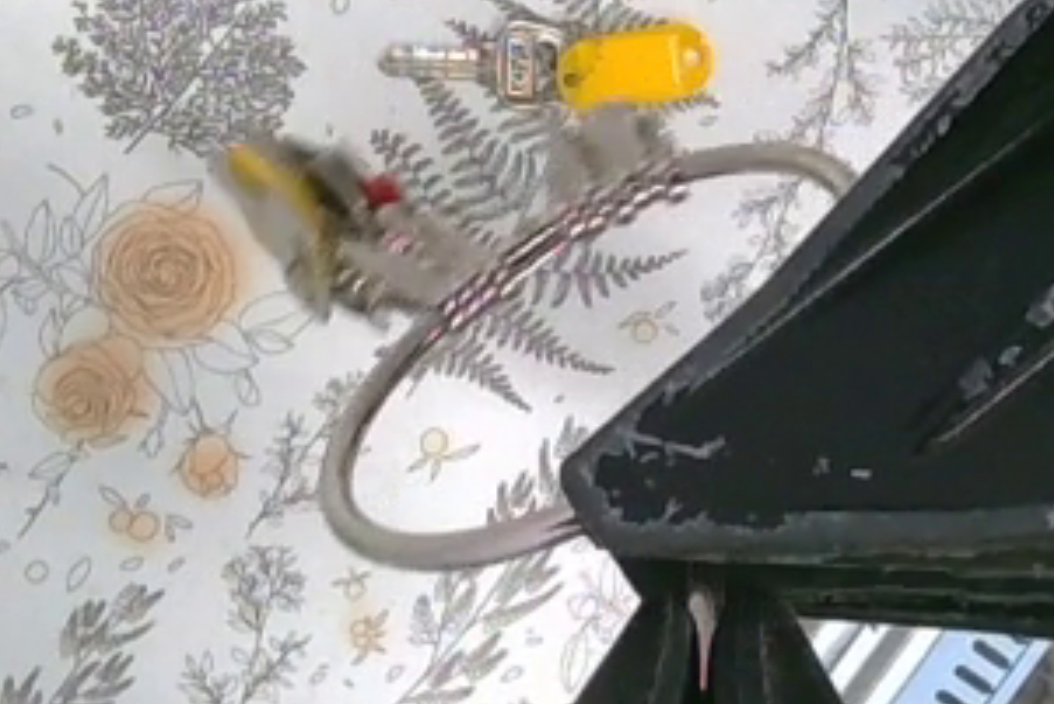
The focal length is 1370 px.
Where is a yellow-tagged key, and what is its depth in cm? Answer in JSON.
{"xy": [656, 64], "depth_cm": 40.5}
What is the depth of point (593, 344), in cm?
42.3
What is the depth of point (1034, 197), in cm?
13.7
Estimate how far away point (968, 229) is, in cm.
13.7
